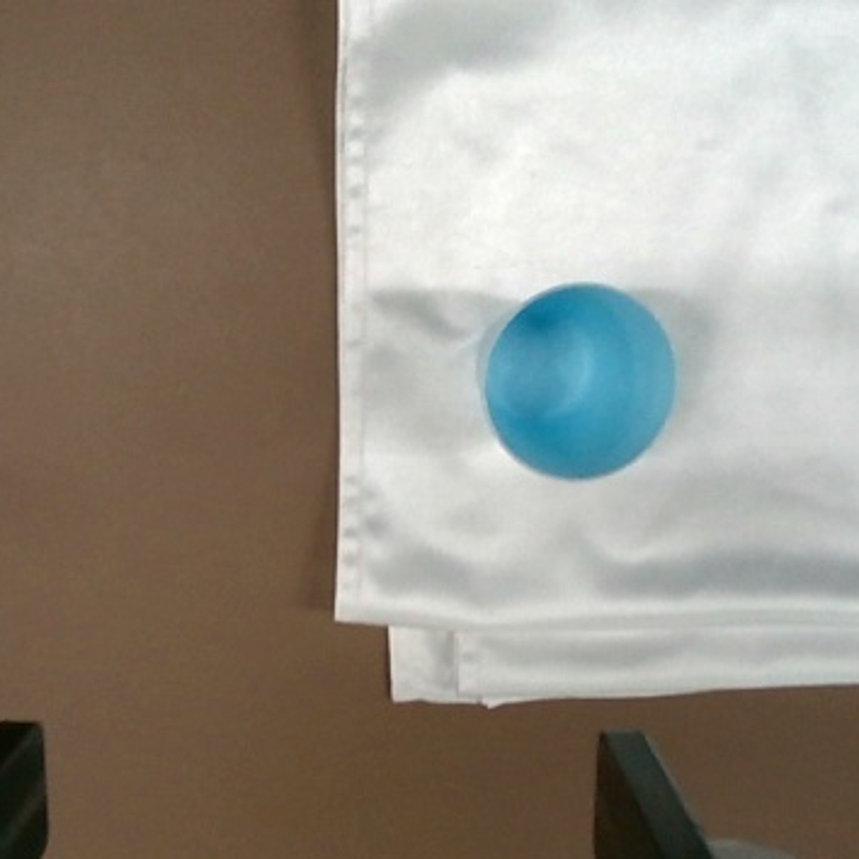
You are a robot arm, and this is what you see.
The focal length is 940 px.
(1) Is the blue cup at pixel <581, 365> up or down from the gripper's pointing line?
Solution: The gripper should go up.
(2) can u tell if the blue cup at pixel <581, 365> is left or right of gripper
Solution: Confirmed: right.
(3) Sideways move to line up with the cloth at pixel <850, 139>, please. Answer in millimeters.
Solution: From here, 224 mm right.
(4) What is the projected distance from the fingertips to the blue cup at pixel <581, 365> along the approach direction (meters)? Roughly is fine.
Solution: Close to 0.21 m.
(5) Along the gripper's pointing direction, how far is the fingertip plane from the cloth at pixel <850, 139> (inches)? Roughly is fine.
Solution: The cloth at pixel <850, 139>: 11 in.
